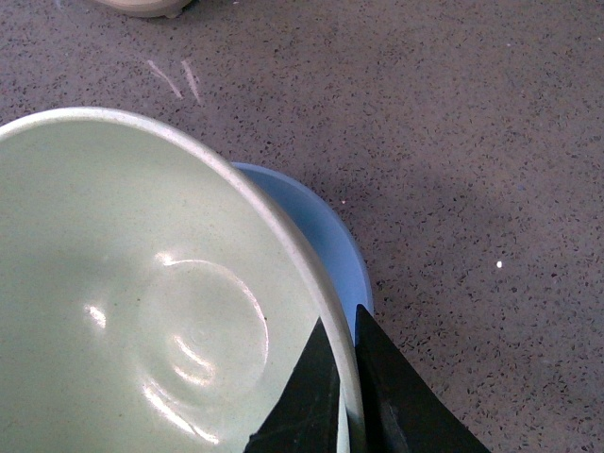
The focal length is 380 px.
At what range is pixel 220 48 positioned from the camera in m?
0.259

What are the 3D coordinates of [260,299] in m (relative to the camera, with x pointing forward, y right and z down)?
(0.133, -0.015, 0.024)

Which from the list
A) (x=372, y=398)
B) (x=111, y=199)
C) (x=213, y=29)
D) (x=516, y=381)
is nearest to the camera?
(x=372, y=398)

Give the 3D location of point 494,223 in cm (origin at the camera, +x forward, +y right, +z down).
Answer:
(22.4, 11.5, -0.5)

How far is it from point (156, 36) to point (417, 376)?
0.282 meters

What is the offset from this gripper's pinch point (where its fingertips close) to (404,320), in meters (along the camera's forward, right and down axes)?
(0.111, 0.050, 0.028)

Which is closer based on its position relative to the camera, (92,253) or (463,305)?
(92,253)

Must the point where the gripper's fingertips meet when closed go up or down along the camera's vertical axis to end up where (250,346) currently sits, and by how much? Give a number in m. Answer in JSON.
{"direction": "down", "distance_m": 0.019}

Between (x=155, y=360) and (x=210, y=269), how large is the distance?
0.041 meters

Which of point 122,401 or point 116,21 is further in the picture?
point 116,21

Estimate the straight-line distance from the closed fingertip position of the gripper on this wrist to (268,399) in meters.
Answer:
0.052

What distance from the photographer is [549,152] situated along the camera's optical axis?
23.4 centimetres

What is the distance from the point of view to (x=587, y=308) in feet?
0.690

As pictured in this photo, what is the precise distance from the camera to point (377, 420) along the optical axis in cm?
6.9

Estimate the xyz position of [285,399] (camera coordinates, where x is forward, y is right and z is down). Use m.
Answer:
(0.066, -0.003, 0.030)

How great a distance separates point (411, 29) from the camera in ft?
0.851

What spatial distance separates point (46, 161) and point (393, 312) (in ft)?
0.578

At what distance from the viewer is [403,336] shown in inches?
8.23

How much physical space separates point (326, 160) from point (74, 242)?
0.490ft

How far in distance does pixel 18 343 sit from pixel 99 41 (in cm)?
22.2

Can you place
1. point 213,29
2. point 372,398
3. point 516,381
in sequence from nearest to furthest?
point 372,398 < point 516,381 < point 213,29

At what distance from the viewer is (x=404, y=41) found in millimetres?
257

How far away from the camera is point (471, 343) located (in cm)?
20.7

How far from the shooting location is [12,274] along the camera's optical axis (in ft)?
0.418

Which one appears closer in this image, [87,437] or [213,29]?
[87,437]

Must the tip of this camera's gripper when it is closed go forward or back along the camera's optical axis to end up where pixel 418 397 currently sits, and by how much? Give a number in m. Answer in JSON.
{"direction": "back", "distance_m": 0.033}

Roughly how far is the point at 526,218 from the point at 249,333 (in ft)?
0.598
